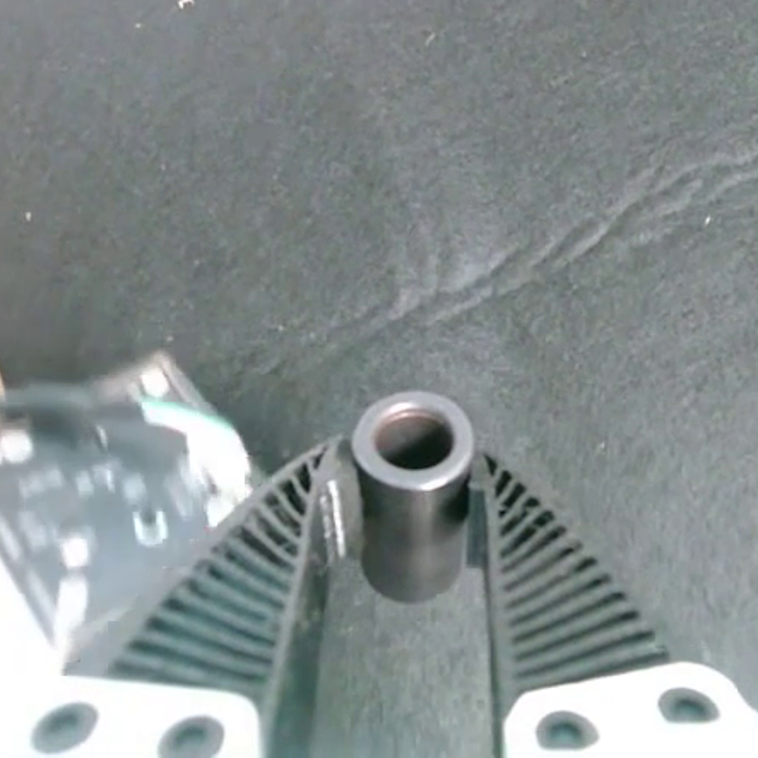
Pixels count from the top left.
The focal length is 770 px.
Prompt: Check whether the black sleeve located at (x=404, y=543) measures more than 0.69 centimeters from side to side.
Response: Yes.

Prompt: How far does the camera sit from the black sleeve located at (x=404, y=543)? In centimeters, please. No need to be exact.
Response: Around 13 centimeters.

